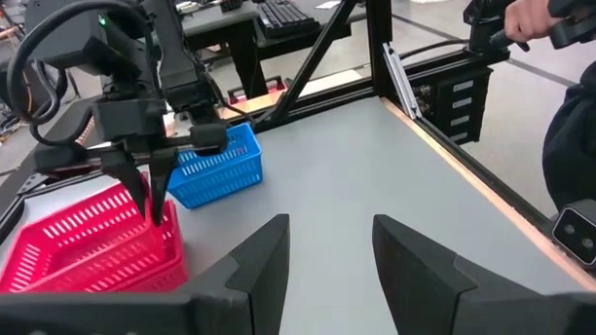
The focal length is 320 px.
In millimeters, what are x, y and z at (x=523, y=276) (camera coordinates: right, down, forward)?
(229, 110, 311)

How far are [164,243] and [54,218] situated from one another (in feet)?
0.63

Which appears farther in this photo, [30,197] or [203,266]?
[30,197]

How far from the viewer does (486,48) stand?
65.6 cm

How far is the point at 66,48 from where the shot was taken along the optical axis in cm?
27.1

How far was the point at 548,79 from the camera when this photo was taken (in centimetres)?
210.3

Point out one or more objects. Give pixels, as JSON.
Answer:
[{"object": "person", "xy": [574, 121]}]

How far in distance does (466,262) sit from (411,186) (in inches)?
15.71

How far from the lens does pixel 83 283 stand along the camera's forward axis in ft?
1.12

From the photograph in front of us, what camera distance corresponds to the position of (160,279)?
0.35 m

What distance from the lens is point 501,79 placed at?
7.319 ft

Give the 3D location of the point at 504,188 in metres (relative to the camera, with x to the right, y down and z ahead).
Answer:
(0.267, 0.027, 0.399)

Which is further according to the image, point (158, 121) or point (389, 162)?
point (389, 162)

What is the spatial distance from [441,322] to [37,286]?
40.2cm

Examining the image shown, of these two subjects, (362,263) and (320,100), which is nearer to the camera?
(362,263)

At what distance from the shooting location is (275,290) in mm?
78

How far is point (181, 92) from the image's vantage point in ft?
1.78

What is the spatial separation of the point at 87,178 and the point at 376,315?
2.073 ft
